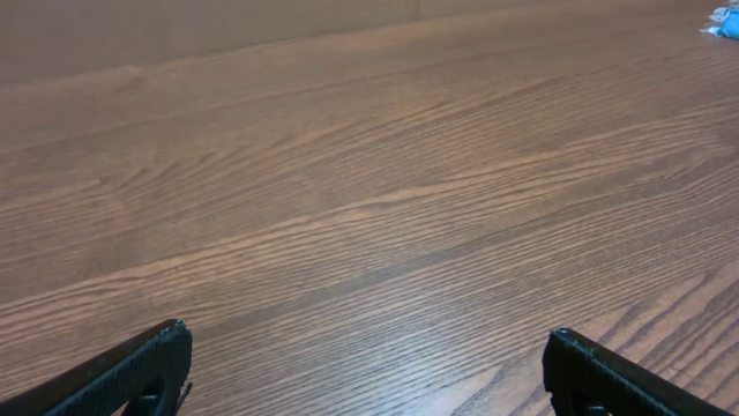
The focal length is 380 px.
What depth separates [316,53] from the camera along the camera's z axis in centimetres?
54.1

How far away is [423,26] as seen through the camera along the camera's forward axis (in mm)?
617

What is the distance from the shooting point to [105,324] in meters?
0.244

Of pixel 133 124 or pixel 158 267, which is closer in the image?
pixel 158 267

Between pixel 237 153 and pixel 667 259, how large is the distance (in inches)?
15.02

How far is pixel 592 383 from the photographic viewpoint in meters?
0.076

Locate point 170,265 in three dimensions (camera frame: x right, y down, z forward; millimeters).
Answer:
(-149, 42, 278)

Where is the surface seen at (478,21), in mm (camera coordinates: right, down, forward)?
(182, -316, 629)

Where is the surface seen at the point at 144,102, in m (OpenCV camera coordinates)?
(-0.271, -0.128, 0.447)

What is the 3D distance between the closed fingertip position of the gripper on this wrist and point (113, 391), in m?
0.054

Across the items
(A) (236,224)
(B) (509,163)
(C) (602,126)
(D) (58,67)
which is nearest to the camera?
(A) (236,224)

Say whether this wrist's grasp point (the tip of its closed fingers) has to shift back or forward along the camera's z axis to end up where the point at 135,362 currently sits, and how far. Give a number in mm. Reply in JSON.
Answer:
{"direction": "back", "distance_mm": 22}

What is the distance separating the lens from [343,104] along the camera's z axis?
0.439 m

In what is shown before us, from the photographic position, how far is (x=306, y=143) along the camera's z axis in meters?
0.385

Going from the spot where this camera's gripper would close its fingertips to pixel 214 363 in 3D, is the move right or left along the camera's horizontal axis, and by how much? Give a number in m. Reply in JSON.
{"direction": "left", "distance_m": 0.094}

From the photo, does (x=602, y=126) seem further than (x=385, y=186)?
Yes

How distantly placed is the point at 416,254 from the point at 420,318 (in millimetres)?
52

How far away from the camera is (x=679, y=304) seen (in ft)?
0.832

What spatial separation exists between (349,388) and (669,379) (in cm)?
18.9

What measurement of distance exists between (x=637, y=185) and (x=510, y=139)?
4.79 inches

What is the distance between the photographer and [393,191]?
1.099 feet

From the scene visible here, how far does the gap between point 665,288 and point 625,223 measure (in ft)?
0.202

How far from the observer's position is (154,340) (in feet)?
0.264

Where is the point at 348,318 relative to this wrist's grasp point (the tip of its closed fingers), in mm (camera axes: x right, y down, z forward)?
(-14, 39, 153)

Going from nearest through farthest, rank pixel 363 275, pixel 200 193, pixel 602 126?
1. pixel 363 275
2. pixel 200 193
3. pixel 602 126

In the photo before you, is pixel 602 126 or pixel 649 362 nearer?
pixel 649 362

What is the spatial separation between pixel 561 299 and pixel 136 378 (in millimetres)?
256
